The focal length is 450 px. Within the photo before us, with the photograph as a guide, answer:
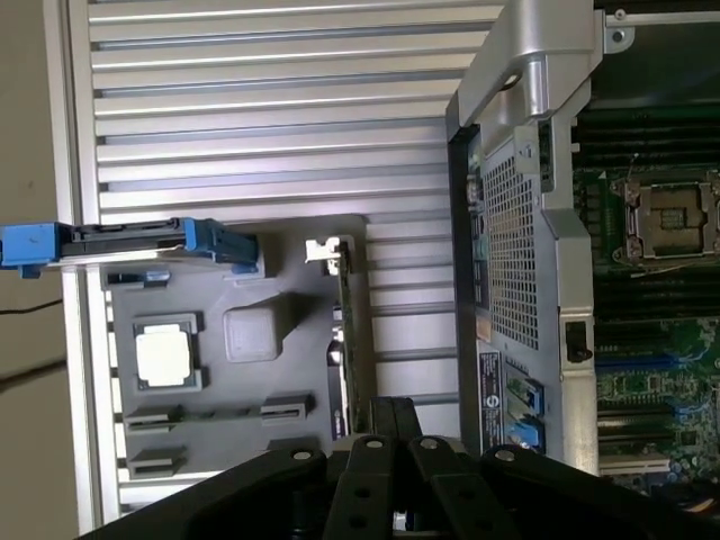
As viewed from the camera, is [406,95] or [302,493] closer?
[302,493]

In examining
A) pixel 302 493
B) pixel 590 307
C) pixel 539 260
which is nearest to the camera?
pixel 302 493

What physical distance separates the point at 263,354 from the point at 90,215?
0.25 m

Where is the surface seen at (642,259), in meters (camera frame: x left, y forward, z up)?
(-0.229, 0.357, 0.013)

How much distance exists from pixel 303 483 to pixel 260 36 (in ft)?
1.24

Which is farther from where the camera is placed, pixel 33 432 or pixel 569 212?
pixel 33 432

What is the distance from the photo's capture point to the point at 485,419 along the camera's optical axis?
363 mm

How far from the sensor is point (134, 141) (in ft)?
1.24

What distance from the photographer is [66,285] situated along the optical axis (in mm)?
376

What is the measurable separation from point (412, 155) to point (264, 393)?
23.7cm

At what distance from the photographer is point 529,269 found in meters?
0.24

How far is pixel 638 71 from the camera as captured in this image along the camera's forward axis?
285 mm

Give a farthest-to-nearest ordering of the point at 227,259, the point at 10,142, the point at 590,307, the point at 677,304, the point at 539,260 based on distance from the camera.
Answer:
the point at 10,142 > the point at 677,304 > the point at 227,259 > the point at 539,260 > the point at 590,307

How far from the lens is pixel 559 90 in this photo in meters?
0.21

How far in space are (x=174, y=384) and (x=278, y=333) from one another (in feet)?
0.56

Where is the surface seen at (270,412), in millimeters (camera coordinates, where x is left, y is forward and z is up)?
(72, 356, -110)

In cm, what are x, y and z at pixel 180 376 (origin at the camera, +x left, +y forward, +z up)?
(14.6, 35.9, -8.2)

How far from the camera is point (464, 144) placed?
35.3 centimetres

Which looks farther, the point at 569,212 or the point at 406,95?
the point at 406,95

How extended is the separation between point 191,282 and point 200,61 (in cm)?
18.9

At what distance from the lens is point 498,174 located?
28.6cm

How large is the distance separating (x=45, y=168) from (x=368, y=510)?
145.1cm

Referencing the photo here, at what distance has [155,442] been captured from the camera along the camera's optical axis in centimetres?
37.4
